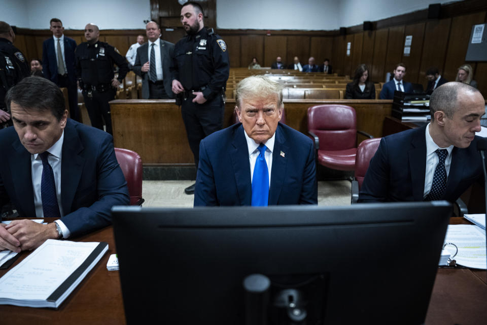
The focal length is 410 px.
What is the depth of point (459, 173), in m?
1.63
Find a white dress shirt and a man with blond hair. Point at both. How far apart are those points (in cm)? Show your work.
White dress shirt: pixel (57, 173), depth ≈ 154.2 cm
Man with blond hair: pixel (257, 155), depth ≈ 162.8 cm
Difference in the image plane ≈ 75.5 cm
Depth difference = 162.8 − 154.2 = 8.6 cm
Distance = √(difference in the image plane² + depth difference²) = √(75.5² + 8.6²) = 76.0 cm
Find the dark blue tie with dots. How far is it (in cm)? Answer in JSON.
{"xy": [48, 189], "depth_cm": 153.1}
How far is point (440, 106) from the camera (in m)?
1.59
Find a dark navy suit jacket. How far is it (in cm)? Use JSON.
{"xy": [411, 169], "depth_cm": 164.1}
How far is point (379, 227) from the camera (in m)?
0.79
